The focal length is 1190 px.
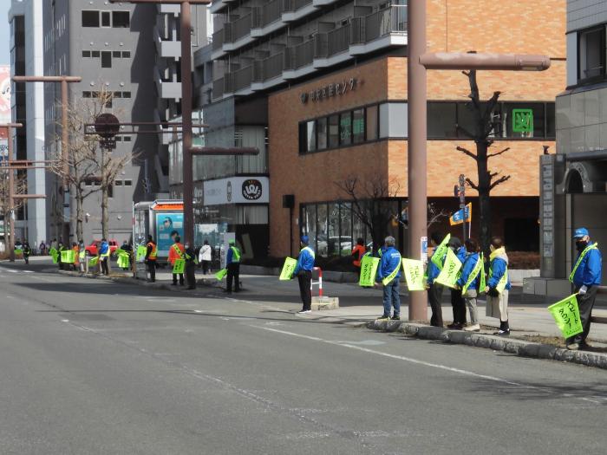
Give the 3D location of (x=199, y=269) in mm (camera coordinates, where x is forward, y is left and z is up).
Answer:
(59656, 5196, -2131)

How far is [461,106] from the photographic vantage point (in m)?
47.4

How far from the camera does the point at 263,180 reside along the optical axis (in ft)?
201

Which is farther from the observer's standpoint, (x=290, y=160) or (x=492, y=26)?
(x=290, y=160)

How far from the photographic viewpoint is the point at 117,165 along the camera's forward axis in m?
70.2

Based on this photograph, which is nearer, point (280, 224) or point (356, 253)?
point (356, 253)

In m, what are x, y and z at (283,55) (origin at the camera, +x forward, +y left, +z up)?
(58.09, 0.95, 8.38)

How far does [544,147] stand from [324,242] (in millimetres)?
19441

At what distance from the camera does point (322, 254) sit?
53844 millimetres

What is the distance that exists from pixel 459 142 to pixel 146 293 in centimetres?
1556

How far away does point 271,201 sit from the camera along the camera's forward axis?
6112 centimetres

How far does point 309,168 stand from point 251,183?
6.71m

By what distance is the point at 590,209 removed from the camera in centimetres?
3164

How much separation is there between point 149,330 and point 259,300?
38.5 ft

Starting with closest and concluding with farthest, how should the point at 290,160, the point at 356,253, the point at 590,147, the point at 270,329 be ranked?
the point at 270,329 < the point at 590,147 < the point at 356,253 < the point at 290,160

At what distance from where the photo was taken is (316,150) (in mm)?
54281

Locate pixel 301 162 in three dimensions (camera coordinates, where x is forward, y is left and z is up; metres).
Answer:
(56.38, 0.10, 3.08)

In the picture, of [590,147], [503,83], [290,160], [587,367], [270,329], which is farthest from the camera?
[290,160]

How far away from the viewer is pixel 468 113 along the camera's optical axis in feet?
156

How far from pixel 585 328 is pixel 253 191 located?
4468cm

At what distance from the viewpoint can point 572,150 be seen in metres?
31.7

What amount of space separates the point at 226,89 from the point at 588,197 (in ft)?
123
